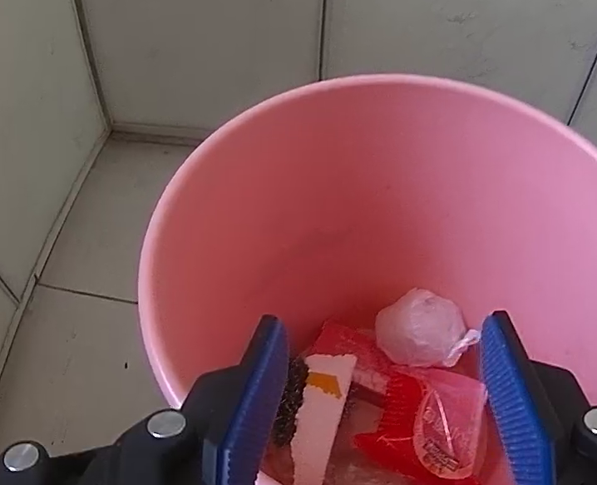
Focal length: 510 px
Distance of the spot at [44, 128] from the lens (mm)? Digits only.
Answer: 668
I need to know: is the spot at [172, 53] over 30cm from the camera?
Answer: yes
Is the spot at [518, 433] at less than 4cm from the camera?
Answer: no
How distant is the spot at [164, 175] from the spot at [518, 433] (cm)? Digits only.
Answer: 82.4
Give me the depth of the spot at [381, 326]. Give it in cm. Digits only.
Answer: 36.4
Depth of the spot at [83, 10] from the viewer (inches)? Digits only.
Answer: 26.6
